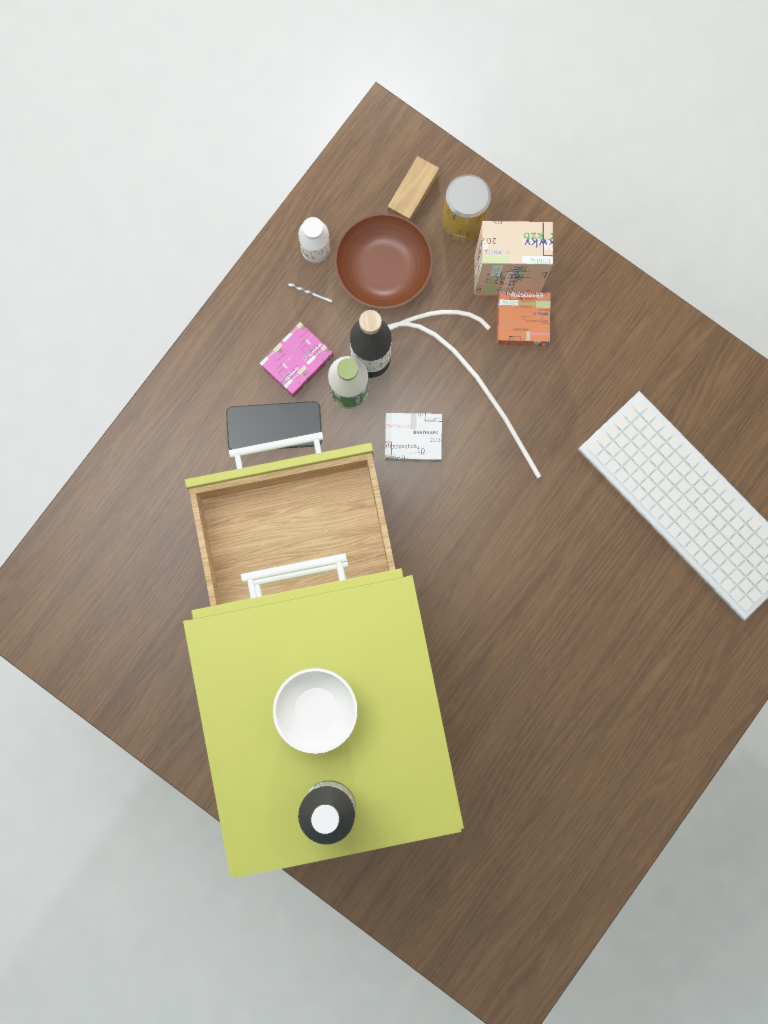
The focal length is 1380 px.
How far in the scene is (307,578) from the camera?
1.982 meters

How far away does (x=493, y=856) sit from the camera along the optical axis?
2042 millimetres

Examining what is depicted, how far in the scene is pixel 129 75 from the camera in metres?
2.871

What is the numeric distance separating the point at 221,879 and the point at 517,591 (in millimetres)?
987

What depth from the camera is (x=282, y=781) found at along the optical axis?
1.666 metres

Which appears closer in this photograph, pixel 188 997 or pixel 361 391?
pixel 361 391

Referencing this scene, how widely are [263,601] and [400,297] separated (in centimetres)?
63.4

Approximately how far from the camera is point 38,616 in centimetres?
207.9

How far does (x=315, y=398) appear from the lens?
2121mm

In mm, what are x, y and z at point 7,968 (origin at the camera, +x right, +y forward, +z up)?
(-725, 2662, -879)

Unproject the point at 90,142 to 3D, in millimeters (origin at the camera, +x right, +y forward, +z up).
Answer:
(-606, 2854, 763)

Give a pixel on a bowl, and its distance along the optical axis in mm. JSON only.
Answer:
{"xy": [315, 710], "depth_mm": 1672}

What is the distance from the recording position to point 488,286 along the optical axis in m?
2.091

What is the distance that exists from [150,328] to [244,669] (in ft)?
4.258

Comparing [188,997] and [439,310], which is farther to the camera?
[188,997]

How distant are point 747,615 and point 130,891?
133.4cm

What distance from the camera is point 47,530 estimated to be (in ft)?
6.872

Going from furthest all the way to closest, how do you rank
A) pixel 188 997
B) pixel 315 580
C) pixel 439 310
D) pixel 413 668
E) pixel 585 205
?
1. pixel 585 205
2. pixel 188 997
3. pixel 439 310
4. pixel 315 580
5. pixel 413 668
